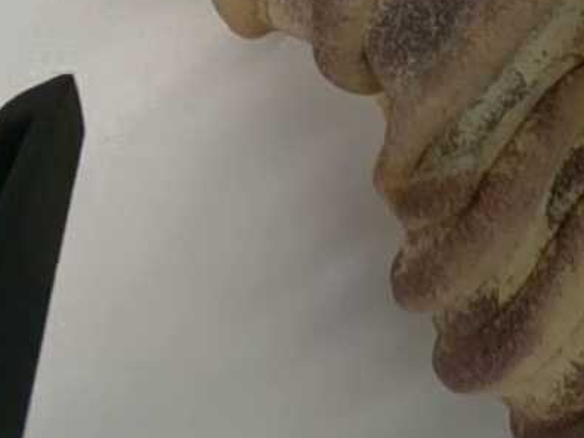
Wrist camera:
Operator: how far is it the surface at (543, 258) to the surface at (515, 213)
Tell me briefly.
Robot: Straight line: 0.7 centimetres.
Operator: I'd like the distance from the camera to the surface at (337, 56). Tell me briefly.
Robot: About 13.1 centimetres from the camera.
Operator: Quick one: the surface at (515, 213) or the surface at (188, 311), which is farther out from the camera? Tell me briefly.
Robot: The surface at (188, 311) is farther.
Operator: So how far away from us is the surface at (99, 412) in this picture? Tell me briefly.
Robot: The depth is 20.3 centimetres.
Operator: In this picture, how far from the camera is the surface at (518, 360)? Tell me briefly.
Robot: About 13.1 centimetres.
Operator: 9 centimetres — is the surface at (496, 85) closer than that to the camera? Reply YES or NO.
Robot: NO
